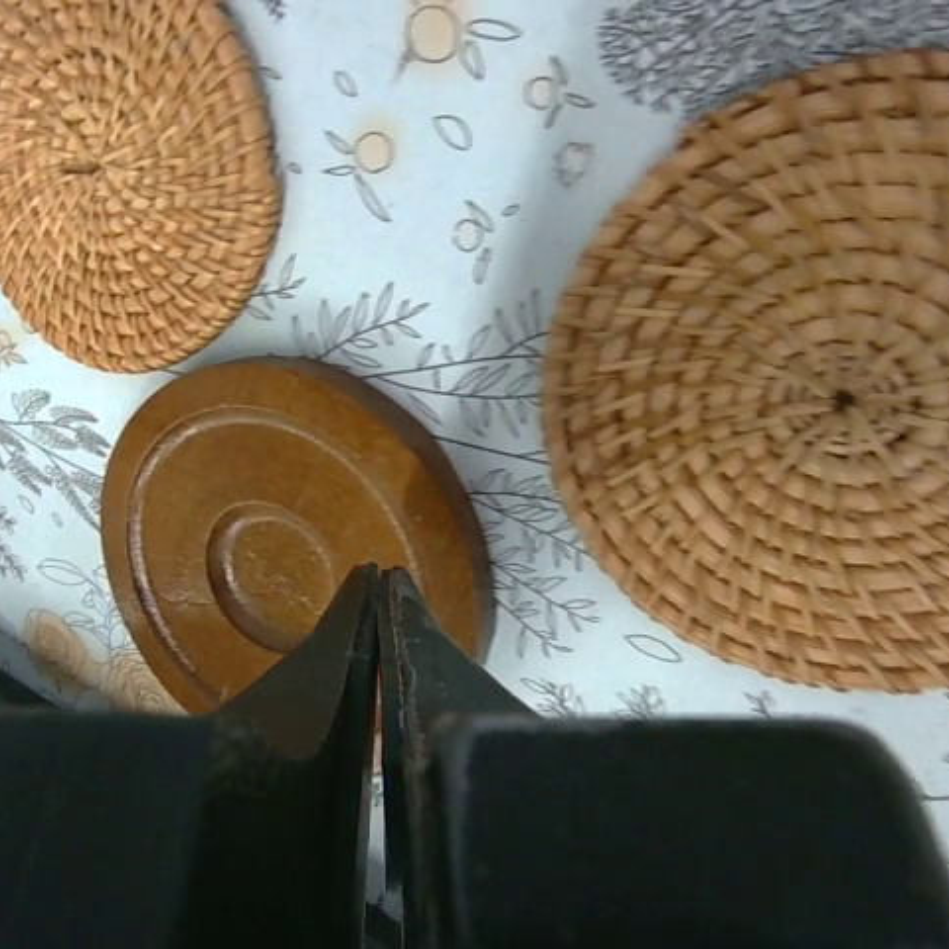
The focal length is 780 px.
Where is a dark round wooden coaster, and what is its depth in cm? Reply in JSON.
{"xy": [269, 475], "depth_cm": 18.3}
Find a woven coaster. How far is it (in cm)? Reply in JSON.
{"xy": [779, 364], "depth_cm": 13.2}
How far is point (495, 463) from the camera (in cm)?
16.6
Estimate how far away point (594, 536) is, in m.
0.155
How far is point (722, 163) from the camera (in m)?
0.127
